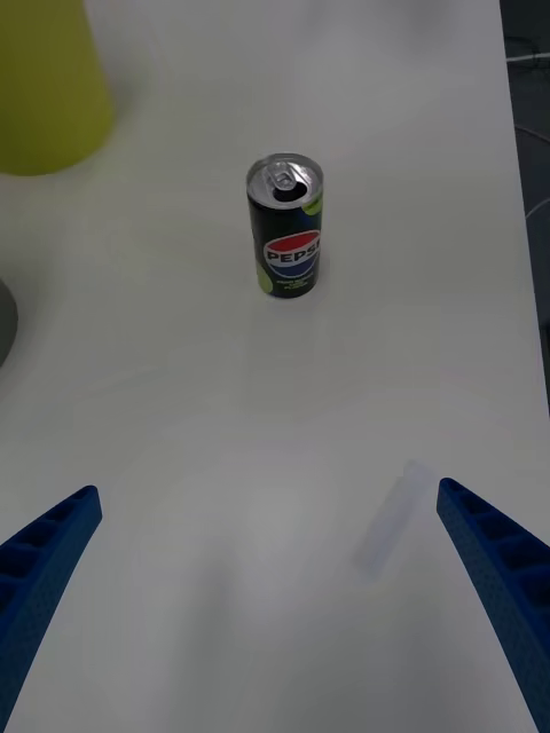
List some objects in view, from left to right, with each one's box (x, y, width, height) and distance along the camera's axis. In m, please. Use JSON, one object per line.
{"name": "yellow-green container", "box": [0, 0, 113, 175], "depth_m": 0.420}
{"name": "black pepsi can", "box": [246, 153, 77, 146], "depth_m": 0.297}
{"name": "translucent plastic strip", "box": [353, 460, 85, 118], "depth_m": 0.293}

